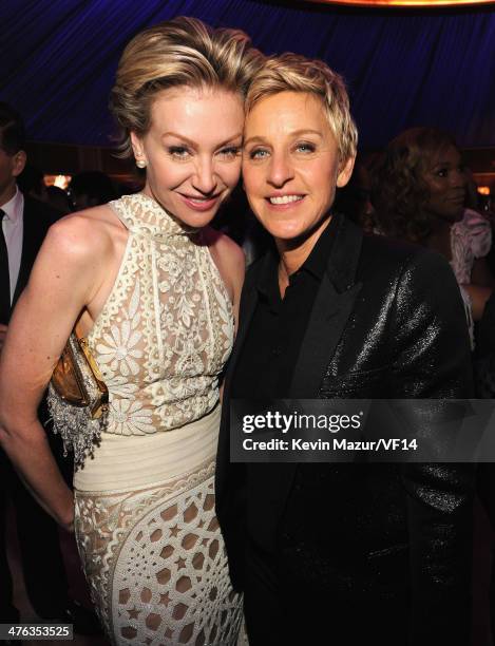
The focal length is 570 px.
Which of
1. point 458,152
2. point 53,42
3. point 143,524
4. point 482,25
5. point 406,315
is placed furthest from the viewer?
point 482,25

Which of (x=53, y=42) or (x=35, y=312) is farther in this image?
(x=53, y=42)

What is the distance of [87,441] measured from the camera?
1.40 metres

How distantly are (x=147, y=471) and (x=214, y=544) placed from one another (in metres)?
0.27

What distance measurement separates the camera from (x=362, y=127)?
32.6 feet

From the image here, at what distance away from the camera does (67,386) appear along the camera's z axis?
1.37 m

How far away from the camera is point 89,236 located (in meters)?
1.28

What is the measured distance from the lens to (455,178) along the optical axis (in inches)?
92.3

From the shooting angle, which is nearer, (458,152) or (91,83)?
(458,152)

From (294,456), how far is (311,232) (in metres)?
0.54

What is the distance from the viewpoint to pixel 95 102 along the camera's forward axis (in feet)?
25.4

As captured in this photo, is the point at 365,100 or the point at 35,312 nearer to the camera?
the point at 35,312

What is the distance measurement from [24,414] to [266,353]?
0.59m

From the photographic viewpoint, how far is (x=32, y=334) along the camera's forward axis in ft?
4.16

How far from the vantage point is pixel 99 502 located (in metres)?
1.40

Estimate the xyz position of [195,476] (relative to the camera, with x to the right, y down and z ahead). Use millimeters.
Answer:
(-132, 392, 1466)

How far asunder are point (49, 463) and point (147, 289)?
50cm

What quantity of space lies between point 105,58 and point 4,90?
135 cm

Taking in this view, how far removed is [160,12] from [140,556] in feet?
24.9

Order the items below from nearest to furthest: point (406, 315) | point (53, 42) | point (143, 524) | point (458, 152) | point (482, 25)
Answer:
point (406, 315)
point (143, 524)
point (458, 152)
point (53, 42)
point (482, 25)

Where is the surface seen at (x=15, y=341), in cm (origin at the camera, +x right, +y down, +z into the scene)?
(-52, 4, 128)

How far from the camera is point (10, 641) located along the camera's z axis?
223 centimetres

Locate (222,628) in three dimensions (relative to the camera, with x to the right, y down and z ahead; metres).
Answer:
(-0.07, 0.80, 1.50)
